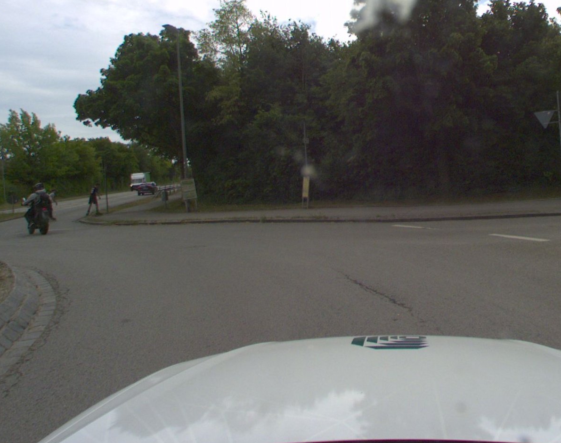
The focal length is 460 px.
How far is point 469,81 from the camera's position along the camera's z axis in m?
14.6

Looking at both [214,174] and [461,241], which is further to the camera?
[214,174]

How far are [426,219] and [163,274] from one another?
7587mm

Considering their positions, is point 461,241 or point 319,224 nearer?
point 461,241

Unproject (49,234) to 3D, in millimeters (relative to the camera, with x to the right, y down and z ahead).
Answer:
(-7570, 306, 17949)

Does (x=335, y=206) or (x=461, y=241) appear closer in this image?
(x=461, y=241)

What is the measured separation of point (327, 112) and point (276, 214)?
6416 millimetres

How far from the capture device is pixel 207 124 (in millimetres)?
23707

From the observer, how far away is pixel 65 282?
7.97 metres

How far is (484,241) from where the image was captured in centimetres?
809

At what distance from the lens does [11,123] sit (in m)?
63.4

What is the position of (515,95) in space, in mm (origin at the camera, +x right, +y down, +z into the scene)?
(8623, -4504, 15094)

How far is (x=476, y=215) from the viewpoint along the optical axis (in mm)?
11959

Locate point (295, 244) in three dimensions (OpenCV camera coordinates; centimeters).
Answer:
(38, 47, 973)

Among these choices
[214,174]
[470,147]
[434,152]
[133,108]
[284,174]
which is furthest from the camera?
[214,174]

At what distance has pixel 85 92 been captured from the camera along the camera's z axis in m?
25.0

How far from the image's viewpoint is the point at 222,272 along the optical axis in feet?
24.8

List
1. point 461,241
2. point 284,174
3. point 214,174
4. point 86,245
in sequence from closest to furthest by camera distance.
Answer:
point 461,241 < point 86,245 < point 284,174 < point 214,174

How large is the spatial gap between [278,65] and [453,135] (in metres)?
9.86

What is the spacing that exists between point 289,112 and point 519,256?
17376 mm

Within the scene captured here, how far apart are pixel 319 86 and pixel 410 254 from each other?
56.6 feet

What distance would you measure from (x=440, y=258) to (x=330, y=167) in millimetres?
12335

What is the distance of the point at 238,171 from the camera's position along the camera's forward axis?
80.9ft
